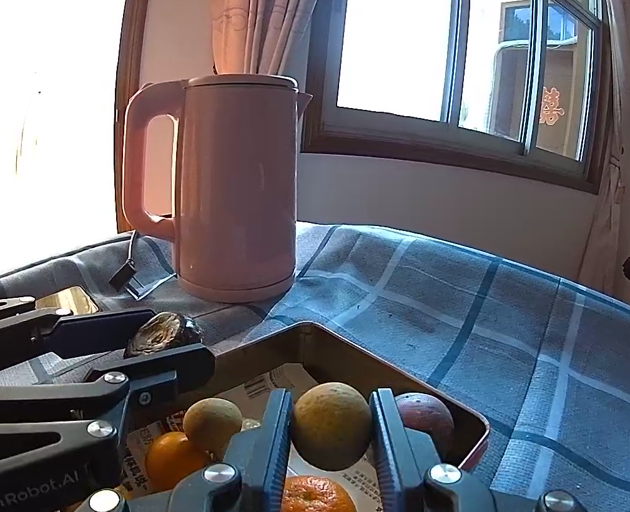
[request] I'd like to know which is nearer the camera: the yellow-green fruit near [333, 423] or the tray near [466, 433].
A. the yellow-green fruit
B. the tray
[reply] A
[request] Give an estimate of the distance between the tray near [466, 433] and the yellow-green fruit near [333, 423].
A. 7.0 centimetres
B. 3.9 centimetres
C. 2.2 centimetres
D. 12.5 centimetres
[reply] D
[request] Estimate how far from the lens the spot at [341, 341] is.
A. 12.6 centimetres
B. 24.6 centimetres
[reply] B
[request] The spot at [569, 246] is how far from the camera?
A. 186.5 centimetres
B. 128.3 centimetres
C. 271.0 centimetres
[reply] A
